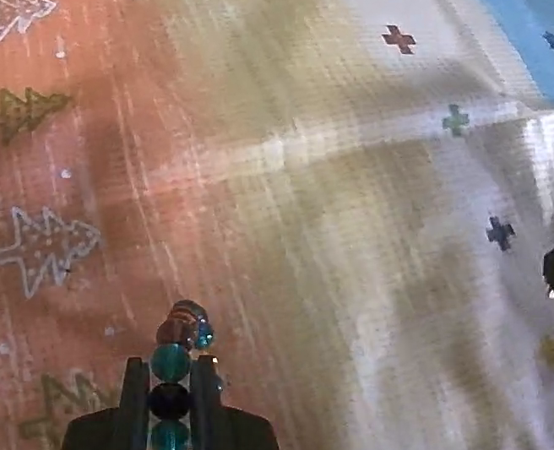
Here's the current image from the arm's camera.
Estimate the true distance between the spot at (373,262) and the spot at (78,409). about 4.8 inches
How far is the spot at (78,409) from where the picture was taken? about 6.1 inches
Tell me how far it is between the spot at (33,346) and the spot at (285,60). about 6.5 inches
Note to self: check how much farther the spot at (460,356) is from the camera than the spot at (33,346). about 1.3 inches
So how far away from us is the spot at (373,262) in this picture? about 7.9 inches
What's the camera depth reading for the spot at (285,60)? about 9.2 inches
